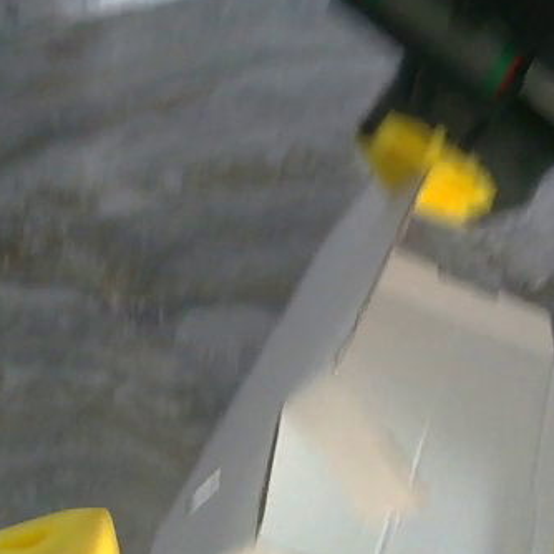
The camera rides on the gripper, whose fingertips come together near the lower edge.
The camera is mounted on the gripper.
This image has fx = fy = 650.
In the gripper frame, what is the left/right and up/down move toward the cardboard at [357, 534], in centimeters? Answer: right 1.3, then down 16.0
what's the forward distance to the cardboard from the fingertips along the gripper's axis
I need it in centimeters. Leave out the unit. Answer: 15.8
